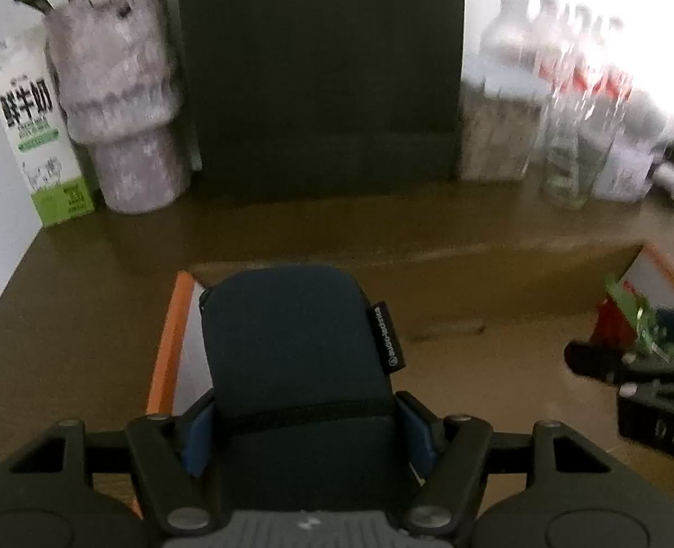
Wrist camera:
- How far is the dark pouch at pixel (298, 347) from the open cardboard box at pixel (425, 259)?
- 13.4 cm
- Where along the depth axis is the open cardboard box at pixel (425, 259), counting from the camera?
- 24.2 cm
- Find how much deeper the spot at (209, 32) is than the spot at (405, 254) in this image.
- 6.0 cm
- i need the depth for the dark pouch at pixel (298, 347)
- 13.0 cm
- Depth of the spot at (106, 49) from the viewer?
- 28.4 cm
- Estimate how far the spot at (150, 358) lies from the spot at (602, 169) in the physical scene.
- 52.0 cm
